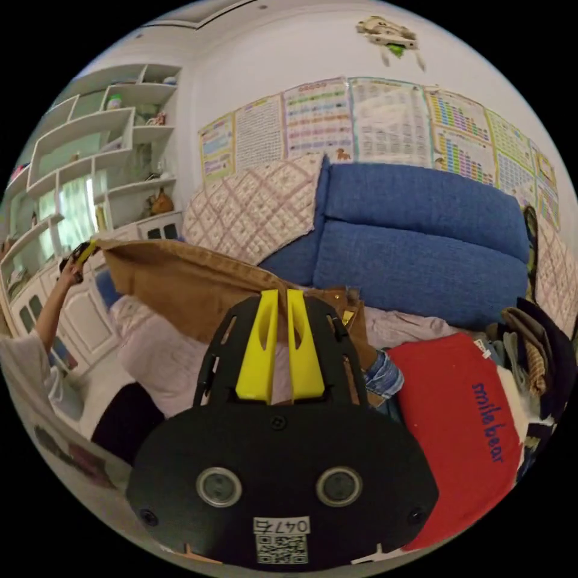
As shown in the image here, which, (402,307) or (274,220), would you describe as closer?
(402,307)

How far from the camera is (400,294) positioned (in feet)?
3.03

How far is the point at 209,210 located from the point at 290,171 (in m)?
0.97

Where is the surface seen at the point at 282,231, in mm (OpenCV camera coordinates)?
(-68, -466, 1216)

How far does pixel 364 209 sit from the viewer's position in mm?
985

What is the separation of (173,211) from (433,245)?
3545 mm

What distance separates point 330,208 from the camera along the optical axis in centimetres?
113.5

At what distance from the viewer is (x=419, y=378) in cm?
34.2

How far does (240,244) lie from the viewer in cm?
139.5

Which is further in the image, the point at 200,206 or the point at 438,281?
the point at 200,206

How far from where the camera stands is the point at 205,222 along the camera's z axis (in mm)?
1613

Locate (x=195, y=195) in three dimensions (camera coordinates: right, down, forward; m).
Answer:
(-1.177, -1.216, 1.693)

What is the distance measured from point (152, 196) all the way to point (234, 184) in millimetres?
2501

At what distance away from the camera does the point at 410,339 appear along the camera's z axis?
0.83m

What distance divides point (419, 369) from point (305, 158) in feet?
5.03

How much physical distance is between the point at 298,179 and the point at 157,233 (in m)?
2.40

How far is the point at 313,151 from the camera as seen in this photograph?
143.0 centimetres

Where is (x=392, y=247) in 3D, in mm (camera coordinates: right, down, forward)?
(632, -286, 917)

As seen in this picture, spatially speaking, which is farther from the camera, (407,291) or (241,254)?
(241,254)

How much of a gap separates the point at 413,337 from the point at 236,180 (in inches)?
75.30

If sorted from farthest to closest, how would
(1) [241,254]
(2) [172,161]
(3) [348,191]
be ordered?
(2) [172,161] → (1) [241,254] → (3) [348,191]

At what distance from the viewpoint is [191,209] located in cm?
171.1

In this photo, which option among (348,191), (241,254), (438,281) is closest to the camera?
(438,281)
